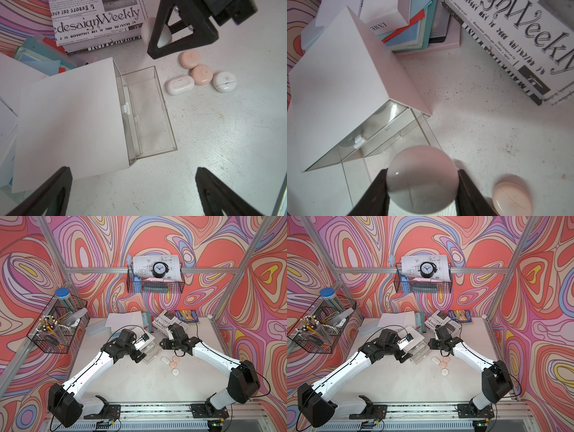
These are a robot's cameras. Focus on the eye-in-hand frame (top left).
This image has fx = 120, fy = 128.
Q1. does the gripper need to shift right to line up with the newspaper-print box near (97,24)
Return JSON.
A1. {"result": false}

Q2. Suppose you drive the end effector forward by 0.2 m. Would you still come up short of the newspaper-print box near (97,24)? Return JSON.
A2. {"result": true}

